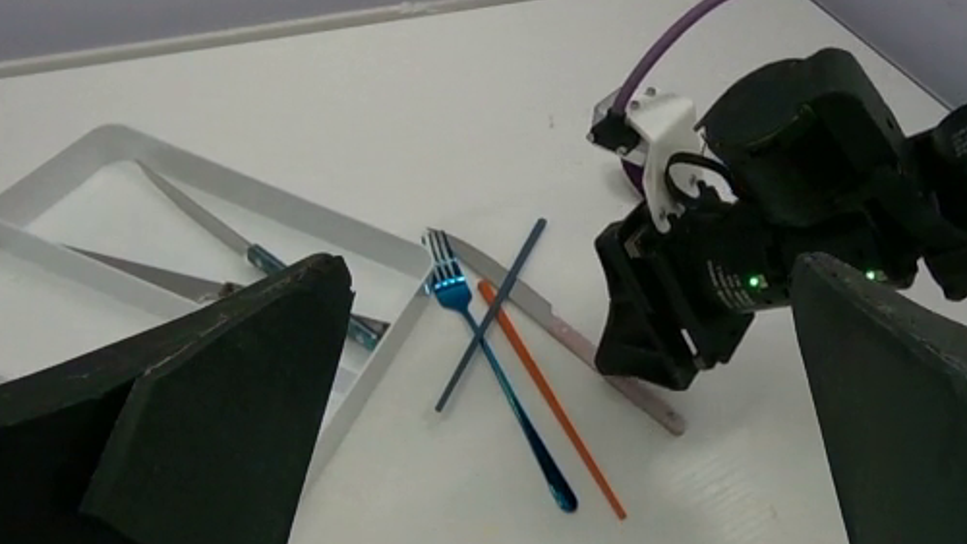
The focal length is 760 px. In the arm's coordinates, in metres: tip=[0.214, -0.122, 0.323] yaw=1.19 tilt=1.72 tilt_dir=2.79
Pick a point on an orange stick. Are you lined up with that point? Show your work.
Orange stick: pixel (486, 289)
Going straight down, the gripper lands: below the picture
Error right in the picture: about -0.009 m
Error up in the picture: about 0.248 m
Picture right, in the arm's axes = (cos(yaw), sin(yaw)) = (cos(1.19), sin(1.19)) = (0.372, 0.928)
Picture up, in the arm's axes = (-sin(yaw), cos(yaw)) = (-0.928, 0.372)
Move = error right * picture right + error up * picture up = -0.009 * (0.372, 0.928) + 0.248 * (-0.928, 0.372) = (-0.233, 0.084) m
New position = tip + move = (0.214, -0.122) + (-0.233, 0.084) = (-0.019, -0.038) m
Length of the move = sqrt((-0.233)^2 + 0.084^2) = 0.248 m
Lined up (within 0.02 m)? 0.248 >= 0.02, so no
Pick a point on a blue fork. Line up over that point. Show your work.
Blue fork: pixel (447, 281)
Going straight down, the gripper lands: below the picture
Error right in the picture: about -0.037 m
Error up in the picture: about 0.249 m
Picture right, in the arm's axes = (cos(yaw), sin(yaw)) = (cos(1.19), sin(1.19)) = (0.372, 0.928)
Picture up, in the arm's axes = (-sin(yaw), cos(yaw)) = (-0.928, 0.372)
Move = error right * picture right + error up * picture up = -0.037 * (0.372, 0.928) + 0.249 * (-0.928, 0.372) = (-0.245, 0.058) m
New position = tip + move = (0.214, -0.122) + (-0.245, 0.058) = (-0.031, -0.064) m
Length of the move = sqrt((-0.245)^2 + 0.058^2) = 0.252 m
Lined up already (within 0.02 m)? 0.252 >= 0.02, so no
